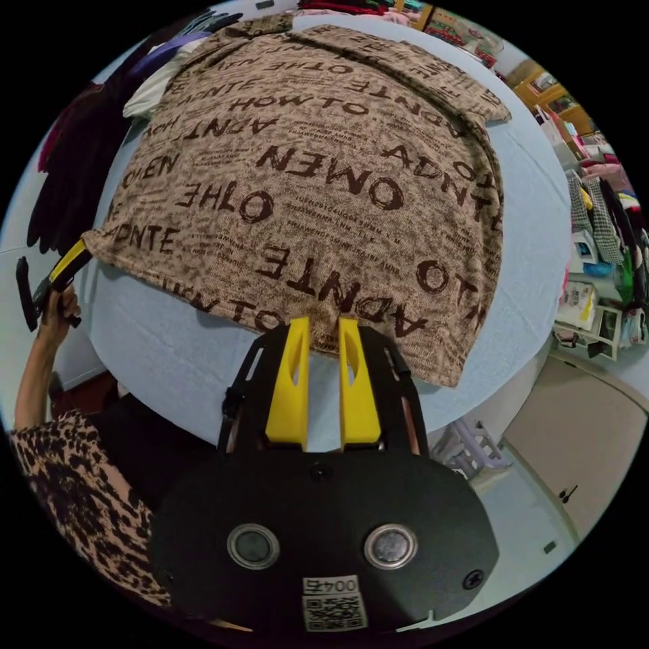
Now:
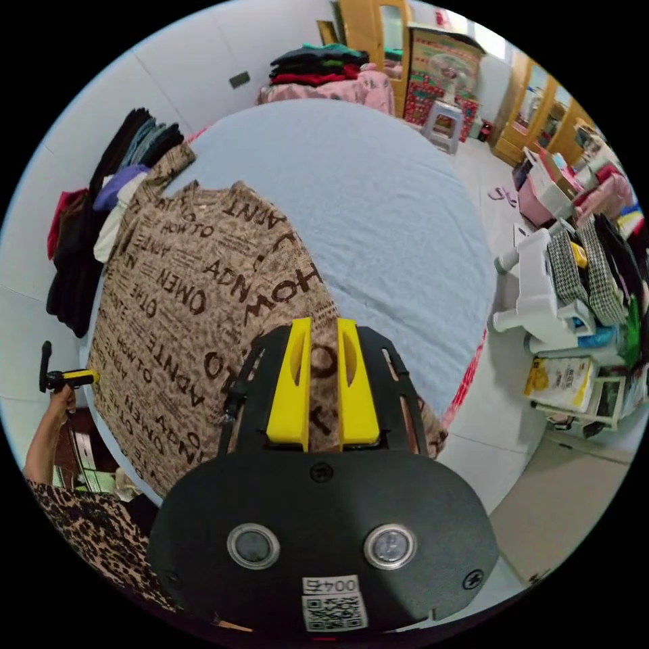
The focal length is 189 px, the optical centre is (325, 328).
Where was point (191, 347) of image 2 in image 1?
[386, 256]
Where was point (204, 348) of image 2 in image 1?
[412, 256]
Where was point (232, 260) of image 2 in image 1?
[424, 153]
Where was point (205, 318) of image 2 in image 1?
[406, 216]
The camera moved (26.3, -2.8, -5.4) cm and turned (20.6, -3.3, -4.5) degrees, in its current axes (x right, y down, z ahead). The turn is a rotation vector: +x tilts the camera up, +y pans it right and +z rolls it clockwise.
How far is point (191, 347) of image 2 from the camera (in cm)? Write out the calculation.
In image 1: (386, 256)
Lens distortion: too large to triangulate
Depth ~ 23.1 cm
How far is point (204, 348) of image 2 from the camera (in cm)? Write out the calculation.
In image 1: (412, 256)
Lens distortion: too large to triangulate
Depth ~ 22.7 cm
